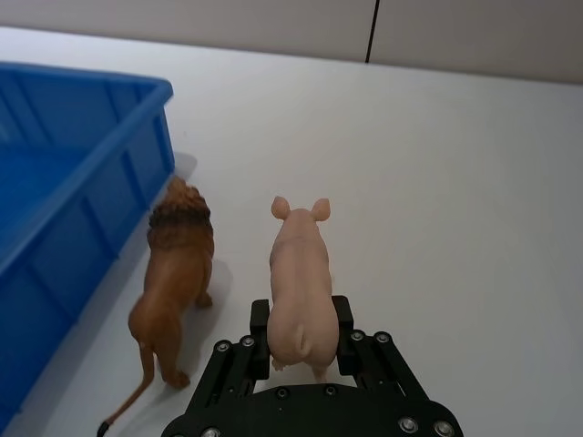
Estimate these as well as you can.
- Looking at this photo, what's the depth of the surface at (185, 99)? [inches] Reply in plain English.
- From the viewpoint of this photo, the surface at (185, 99) is 15.6 inches away.
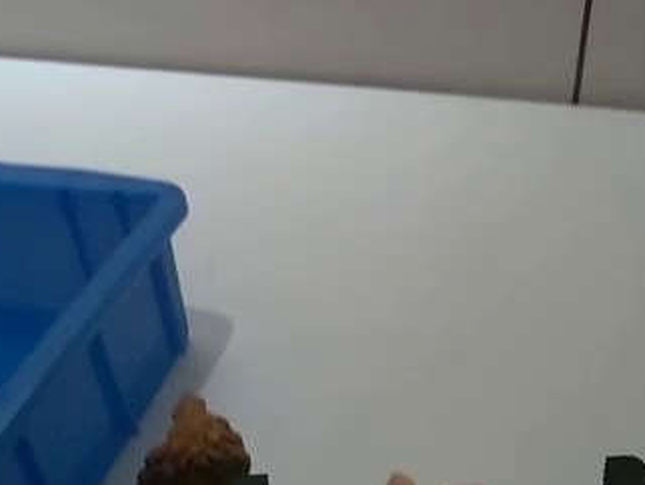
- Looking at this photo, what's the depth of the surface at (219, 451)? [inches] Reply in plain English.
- From the viewpoint of this photo, the surface at (219, 451) is 8.4 inches away.
